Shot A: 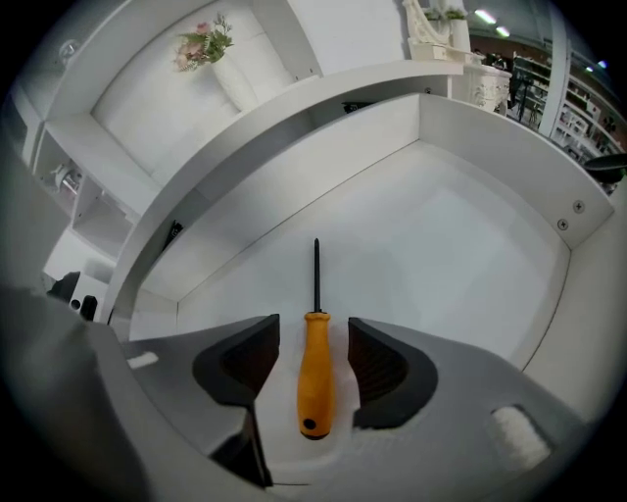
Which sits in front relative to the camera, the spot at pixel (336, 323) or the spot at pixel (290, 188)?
the spot at pixel (336, 323)

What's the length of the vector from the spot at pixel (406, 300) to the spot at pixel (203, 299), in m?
0.259 m

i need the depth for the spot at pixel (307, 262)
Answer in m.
0.158 m

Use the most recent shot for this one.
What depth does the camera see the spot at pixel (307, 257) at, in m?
0.161 m

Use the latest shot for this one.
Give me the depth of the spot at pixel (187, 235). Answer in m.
0.151 m

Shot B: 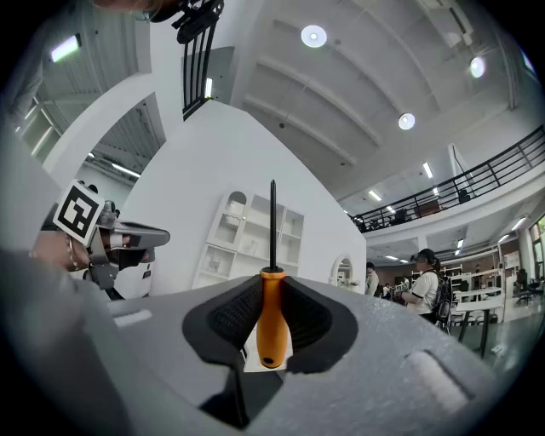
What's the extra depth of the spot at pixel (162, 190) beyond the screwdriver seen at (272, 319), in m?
0.973 m

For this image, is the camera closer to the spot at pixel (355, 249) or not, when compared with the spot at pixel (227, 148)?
no

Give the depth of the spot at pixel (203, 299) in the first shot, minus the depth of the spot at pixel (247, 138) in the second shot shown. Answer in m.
-1.602 m

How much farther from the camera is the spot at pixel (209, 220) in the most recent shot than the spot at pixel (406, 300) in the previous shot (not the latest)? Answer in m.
1.093 m

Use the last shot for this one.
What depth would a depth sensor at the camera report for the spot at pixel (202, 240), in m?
1.107 m

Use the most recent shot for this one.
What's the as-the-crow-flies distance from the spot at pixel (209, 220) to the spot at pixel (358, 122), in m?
5.338 m

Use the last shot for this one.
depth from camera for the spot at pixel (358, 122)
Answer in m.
3.376 m

